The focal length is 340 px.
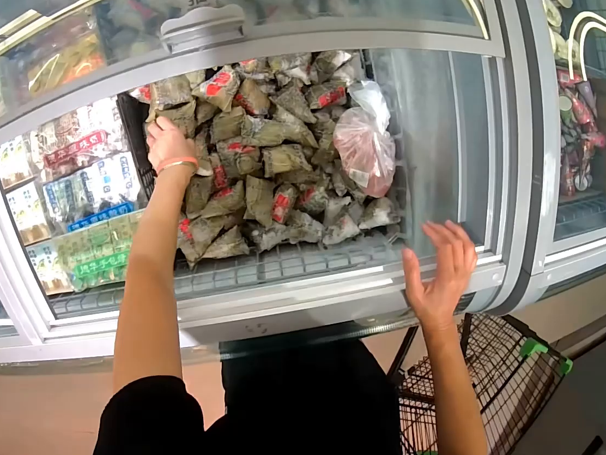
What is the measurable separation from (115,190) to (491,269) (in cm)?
69.5

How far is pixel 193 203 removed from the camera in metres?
0.647

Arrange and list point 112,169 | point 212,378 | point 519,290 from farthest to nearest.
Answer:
point 112,169, point 212,378, point 519,290

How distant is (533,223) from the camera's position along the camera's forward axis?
403 mm

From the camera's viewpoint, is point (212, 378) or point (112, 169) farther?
point (112, 169)

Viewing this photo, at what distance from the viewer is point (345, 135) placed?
0.587 meters

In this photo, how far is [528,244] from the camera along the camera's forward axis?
41.7cm

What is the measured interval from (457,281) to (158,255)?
34.9 centimetres

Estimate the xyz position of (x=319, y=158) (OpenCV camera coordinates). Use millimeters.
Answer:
(36, -142, 684)

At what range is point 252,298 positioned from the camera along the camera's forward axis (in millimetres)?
400

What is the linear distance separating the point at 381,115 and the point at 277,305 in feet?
1.115

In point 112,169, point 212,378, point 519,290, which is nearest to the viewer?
point 519,290

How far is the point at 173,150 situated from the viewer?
50.1 centimetres

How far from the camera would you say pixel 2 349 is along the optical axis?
0.348m

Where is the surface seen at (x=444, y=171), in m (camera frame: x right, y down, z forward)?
(0.230, -0.093, 0.506)

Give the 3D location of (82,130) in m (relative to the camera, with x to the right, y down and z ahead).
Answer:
(-0.432, -0.211, 0.551)

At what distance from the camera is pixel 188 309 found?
390mm

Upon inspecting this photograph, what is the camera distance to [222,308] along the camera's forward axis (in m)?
0.393

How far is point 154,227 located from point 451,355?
400 mm

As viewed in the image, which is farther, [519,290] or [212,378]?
[212,378]

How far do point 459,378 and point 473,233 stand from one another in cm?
23.5

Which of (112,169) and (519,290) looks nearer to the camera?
(519,290)

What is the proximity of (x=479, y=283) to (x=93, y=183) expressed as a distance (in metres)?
0.727
